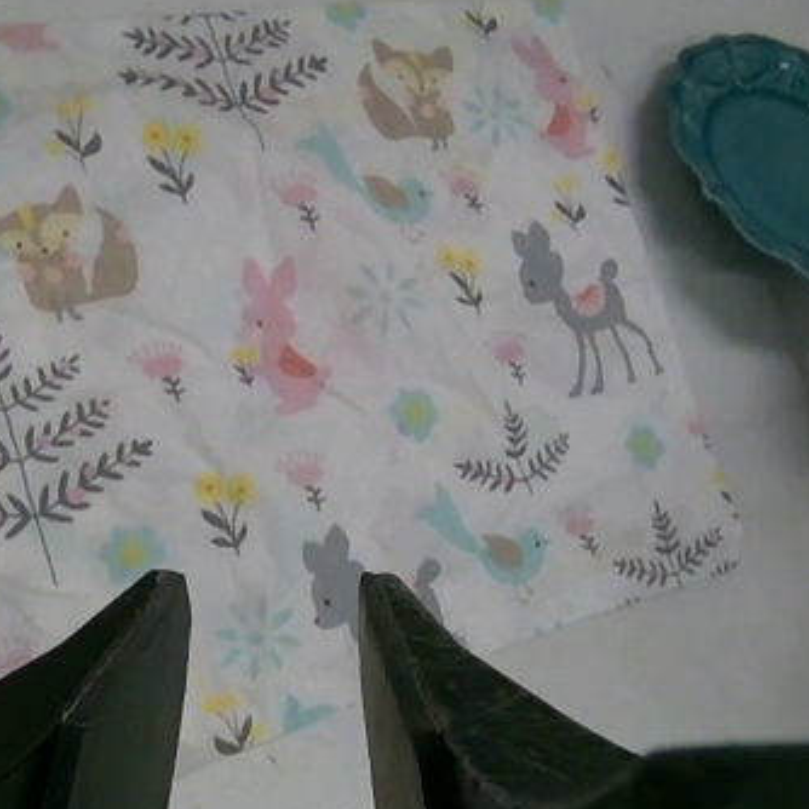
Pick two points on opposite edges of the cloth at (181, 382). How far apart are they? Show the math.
True span ≈ 35.0 cm
Edges: (150, 20), (214, 756)
Apparent span = √((214 − 150)² + (756 − 20)²) = 739 px
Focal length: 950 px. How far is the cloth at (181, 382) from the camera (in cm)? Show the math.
Depth = focal length × true span ÷ apparent span = 950 × 35.0 ÷ 739 = 45.0 cm
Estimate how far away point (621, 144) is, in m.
0.564
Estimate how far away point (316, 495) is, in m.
0.452
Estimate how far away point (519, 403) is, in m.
0.505
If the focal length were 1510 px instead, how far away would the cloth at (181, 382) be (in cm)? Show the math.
Depth = focal length × true span ÷ apparent span = 1510 × 35.0 ÷ 739 = 71.5 cm
